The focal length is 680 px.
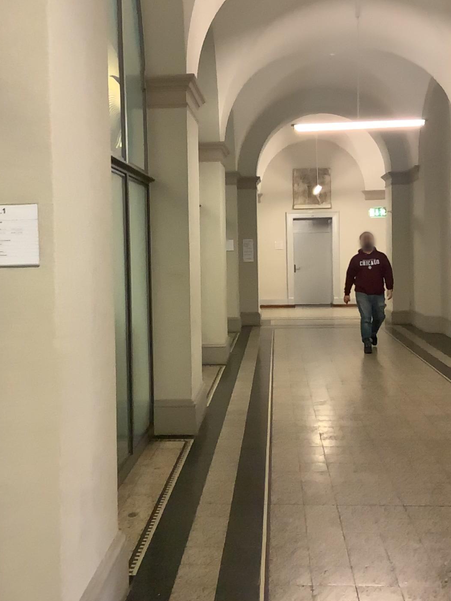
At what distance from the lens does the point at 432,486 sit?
4.43 metres

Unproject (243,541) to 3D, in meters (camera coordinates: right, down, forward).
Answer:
(0.09, 1.27, 3.68)

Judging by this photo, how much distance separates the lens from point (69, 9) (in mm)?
2542

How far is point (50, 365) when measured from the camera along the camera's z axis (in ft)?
7.62

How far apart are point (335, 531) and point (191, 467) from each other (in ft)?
4.60

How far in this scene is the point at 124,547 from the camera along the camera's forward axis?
3.53m

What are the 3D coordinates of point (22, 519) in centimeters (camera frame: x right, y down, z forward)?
(-69, 74, 238)

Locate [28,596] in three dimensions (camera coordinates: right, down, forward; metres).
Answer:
(-0.67, 1.01, 2.40)

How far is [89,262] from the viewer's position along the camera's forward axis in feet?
9.12

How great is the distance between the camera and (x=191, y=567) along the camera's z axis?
341 cm

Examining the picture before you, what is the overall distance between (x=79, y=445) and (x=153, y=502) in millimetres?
1690

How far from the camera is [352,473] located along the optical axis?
469cm

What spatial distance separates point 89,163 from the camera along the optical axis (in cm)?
279

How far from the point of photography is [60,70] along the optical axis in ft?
7.67
